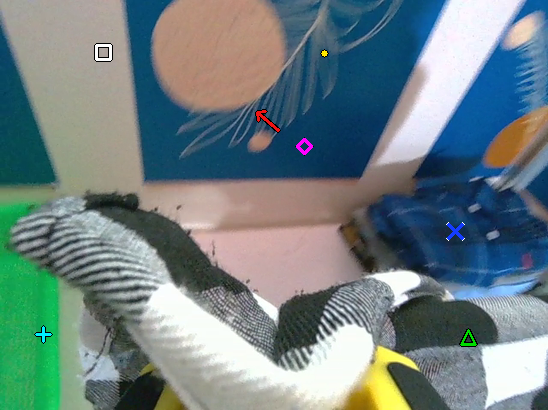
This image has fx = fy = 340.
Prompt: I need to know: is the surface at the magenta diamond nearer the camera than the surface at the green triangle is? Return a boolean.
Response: false

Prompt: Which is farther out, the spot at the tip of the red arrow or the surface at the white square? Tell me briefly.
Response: The spot at the tip of the red arrow is farther.

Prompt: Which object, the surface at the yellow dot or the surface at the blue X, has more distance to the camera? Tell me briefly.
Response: The surface at the blue X is further away.

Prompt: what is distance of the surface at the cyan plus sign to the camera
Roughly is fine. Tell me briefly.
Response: Maybe 0.48 meters.

